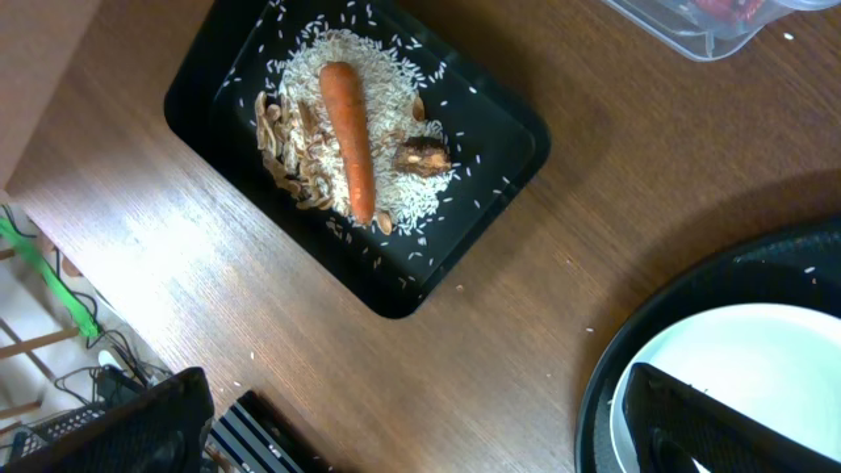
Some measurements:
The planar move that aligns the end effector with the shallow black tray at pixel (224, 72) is 7 inches to the left and 2 inches up.
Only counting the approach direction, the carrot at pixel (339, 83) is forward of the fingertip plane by 10 inches.
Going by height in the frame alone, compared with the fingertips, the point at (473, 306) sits higher.
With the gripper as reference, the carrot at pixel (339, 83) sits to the left.
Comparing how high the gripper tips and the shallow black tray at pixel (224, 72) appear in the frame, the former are lower.
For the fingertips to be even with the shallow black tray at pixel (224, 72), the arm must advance 13 inches.
